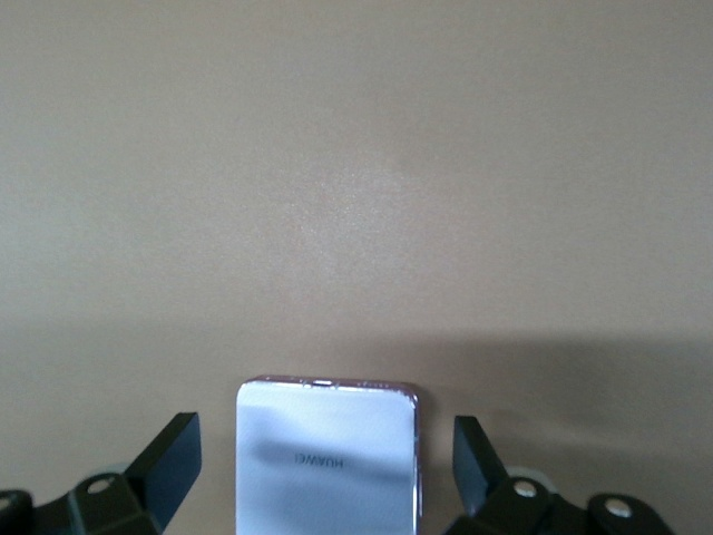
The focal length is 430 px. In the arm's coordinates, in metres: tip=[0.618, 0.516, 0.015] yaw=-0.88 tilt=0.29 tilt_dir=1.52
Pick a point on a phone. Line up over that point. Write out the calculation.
Phone: pixel (328, 461)
Going straight down, the gripper lands at: (340, 416)
Offset right in the image ~ -0.006 m
Offset up in the image ~ -0.020 m
Image right, in the arm's axes = (cos(yaw), sin(yaw)) = (cos(-0.88), sin(-0.88)) = (0.637, -0.771)
Image up, in the arm's axes = (-sin(yaw), cos(yaw)) = (0.771, 0.637)
Move = offset right * image right + offset up * image up = -0.006 * (0.637, -0.771) + (-0.020) * (0.771, 0.637) = (-0.019, -0.008) m
New position = tip + move = (0.618, 0.516) + (-0.019, -0.008) = (0.599, 0.508) m
Distance to move = sqrt((-0.019)**2 + (-0.008)**2) = 0.021 m
Lined up to begin with (within 0.02 m)? 0.021 >= 0.02, so no
